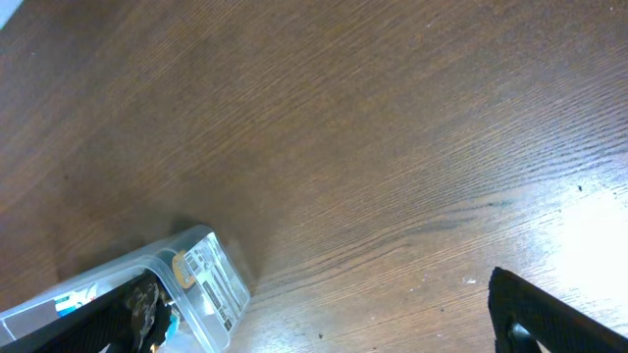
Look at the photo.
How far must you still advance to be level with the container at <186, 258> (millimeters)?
161 mm
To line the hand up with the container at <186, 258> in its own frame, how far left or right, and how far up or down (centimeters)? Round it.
left 12 cm and down 12 cm
